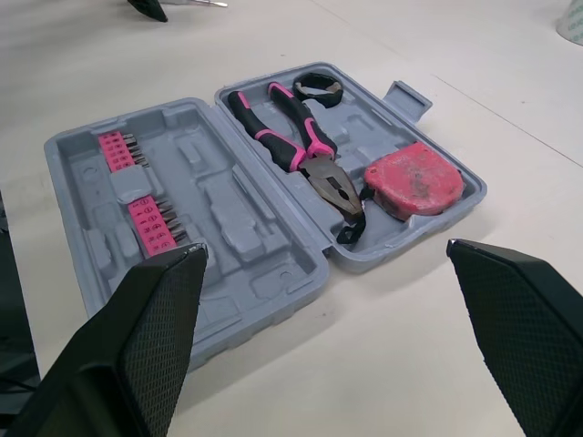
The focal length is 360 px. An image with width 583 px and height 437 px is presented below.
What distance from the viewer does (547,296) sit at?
0.212ft

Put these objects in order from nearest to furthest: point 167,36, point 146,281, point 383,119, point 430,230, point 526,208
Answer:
1. point 146,281
2. point 430,230
3. point 526,208
4. point 383,119
5. point 167,36

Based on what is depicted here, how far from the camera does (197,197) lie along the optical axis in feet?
0.765

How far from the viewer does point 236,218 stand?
0.705 ft

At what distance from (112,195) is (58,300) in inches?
2.78

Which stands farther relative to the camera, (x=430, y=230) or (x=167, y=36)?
(x=167, y=36)

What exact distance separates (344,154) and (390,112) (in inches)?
2.40

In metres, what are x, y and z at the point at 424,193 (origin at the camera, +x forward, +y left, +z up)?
(0.224, -0.081, 0.016)

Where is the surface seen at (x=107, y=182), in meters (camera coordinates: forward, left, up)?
(0.237, 0.124, 0.024)

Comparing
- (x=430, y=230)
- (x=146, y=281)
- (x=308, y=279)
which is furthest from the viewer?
(x=430, y=230)

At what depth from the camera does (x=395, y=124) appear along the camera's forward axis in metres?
0.280

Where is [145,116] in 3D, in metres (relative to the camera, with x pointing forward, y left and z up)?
(0.274, 0.115, 0.079)

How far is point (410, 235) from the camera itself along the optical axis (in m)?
0.206

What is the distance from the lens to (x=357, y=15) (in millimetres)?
465

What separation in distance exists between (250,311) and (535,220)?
20.3 cm

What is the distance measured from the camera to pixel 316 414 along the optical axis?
0.530 ft

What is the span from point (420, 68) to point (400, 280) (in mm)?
271

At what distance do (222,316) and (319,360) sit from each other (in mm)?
54

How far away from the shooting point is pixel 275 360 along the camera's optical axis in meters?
0.176

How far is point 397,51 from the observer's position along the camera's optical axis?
0.404m

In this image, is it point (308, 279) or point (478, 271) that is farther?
point (308, 279)

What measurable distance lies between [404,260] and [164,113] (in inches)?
8.17

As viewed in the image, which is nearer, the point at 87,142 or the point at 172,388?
the point at 172,388
